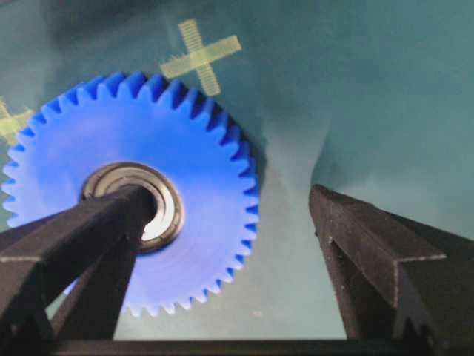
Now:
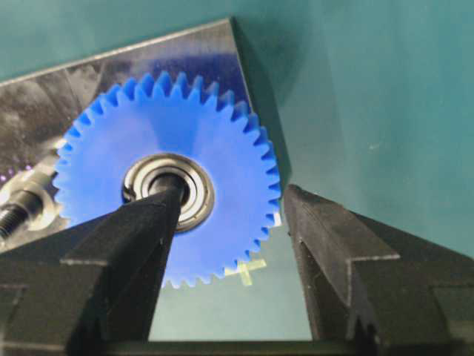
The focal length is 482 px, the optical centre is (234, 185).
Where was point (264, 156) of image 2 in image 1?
moved
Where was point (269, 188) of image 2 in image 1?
moved
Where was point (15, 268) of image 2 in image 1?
on the gripper
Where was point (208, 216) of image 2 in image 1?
moved
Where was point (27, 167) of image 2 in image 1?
out of view
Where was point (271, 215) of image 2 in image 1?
moved
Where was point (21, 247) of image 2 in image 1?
on the gripper
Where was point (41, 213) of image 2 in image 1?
out of view
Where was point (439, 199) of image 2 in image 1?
out of view
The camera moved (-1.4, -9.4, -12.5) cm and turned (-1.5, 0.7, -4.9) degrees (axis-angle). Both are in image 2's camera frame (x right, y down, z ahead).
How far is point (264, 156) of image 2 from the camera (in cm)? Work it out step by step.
Same point in image 1: it moved, so can't triangulate
Depth by eye ≈ 18.0 cm
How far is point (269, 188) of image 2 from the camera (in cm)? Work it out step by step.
Same point in image 1: it moved, so can't triangulate
Depth by eye ≈ 18.2 cm
